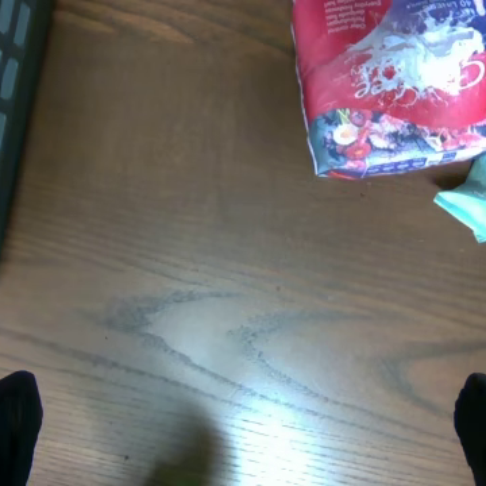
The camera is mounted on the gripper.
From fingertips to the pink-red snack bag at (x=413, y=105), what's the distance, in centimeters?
About 23.3 cm.

